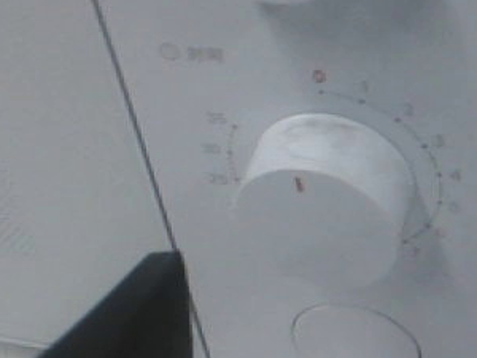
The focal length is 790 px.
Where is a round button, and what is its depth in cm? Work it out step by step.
Pixel: (353, 344)
Edges: (292, 335), (421, 357)
Apparent span = √((421 - 292)² + (357 - 335)²) = 131 px
True span ≈ 3.5 cm
Distance from the camera = focal length × true span / apparent span = 790 × 3.5 / 131 = 21.1 cm
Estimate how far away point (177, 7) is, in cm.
15.8
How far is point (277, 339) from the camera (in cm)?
22.1
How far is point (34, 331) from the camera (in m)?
0.251
